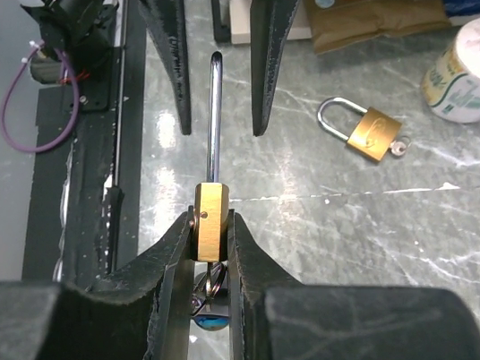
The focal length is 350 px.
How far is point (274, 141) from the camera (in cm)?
50.2
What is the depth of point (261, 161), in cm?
49.5
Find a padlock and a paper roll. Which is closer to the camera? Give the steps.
Padlock: pixel (373, 135), depth ≈ 47.8 cm
Paper roll: pixel (463, 85), depth ≈ 42.8 cm
Comparison: 42.8 < 47.8
Closer to the camera: paper roll
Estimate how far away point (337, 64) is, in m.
0.534
